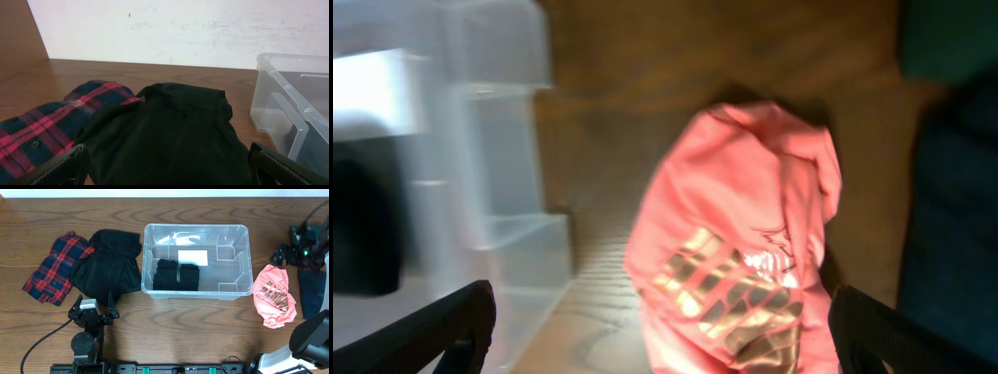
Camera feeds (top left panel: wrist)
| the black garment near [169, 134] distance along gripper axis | 14.4 cm |
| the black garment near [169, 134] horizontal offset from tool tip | 0.8 cm to the right |
